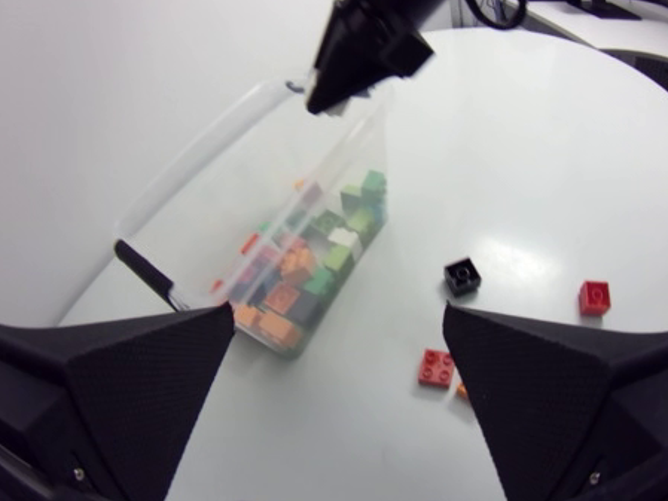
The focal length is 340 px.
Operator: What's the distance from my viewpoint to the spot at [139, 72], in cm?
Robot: roughly 45.3 centimeters
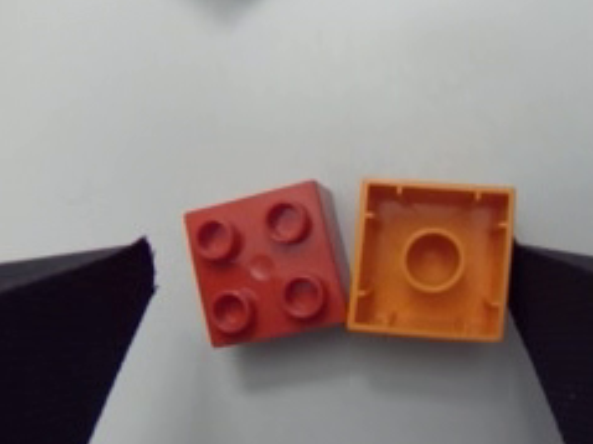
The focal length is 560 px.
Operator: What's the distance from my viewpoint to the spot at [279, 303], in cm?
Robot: roughly 11.9 centimeters
